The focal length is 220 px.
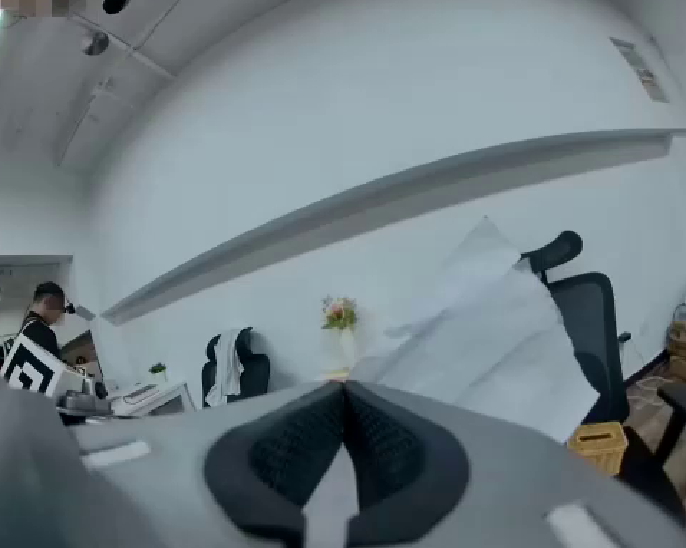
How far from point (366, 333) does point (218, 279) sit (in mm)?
926

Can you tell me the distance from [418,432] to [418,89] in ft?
3.79

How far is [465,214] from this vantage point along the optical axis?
2.892 feet

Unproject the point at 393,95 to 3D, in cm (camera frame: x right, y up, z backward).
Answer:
(22.4, 79.0, -78.4)

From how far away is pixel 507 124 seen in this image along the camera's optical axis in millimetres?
671

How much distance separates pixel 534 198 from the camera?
31.22 inches

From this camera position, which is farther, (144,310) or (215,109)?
(144,310)

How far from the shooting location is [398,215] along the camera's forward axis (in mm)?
955

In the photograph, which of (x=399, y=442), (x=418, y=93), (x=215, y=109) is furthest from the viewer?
(x=215, y=109)

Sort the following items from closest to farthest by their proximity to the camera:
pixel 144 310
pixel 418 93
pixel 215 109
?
1. pixel 418 93
2. pixel 215 109
3. pixel 144 310

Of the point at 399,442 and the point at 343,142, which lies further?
the point at 343,142

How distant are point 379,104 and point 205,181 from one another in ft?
3.18

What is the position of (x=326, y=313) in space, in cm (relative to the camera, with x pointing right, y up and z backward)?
(-7.0, -16.7, -90.5)

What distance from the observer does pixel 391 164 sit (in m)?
0.80

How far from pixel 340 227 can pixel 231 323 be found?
85.6cm

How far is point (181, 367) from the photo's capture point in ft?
4.44

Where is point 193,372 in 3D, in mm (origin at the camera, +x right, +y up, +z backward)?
(-1093, -717, -1319)

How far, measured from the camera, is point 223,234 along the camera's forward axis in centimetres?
99.3

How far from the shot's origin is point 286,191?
90.4 cm

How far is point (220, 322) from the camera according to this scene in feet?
4.02

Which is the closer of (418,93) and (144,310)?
(418,93)

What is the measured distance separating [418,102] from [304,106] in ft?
1.71

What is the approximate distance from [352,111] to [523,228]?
939mm
